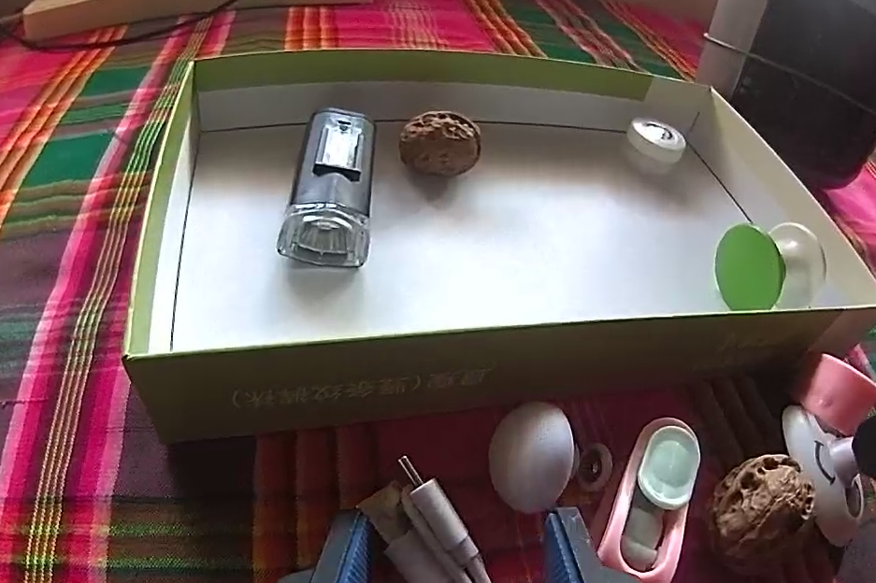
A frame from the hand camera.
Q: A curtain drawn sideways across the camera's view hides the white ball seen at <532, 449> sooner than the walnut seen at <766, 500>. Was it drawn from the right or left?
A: Left.
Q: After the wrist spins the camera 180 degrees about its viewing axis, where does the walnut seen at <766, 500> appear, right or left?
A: Left.
